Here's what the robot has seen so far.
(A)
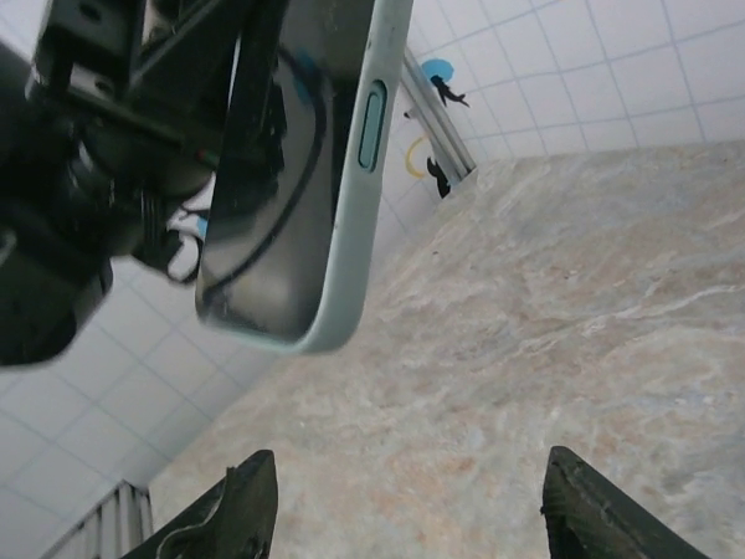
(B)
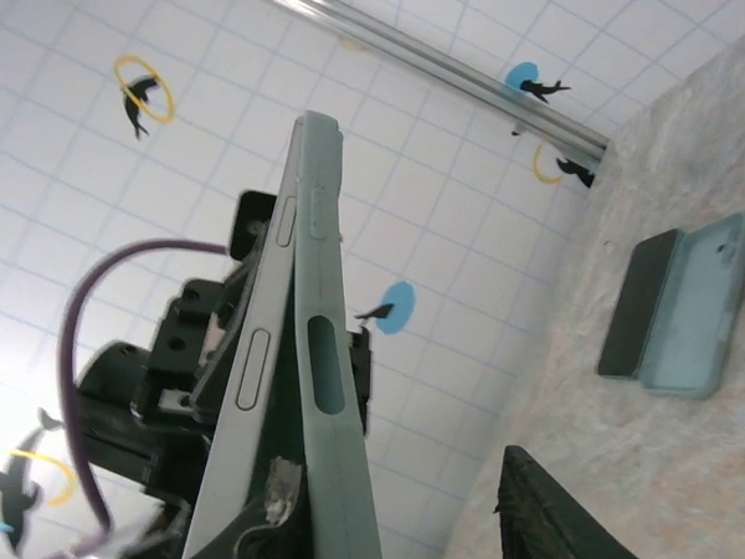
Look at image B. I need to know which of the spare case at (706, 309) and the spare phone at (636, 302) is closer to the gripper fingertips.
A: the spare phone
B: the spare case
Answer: B
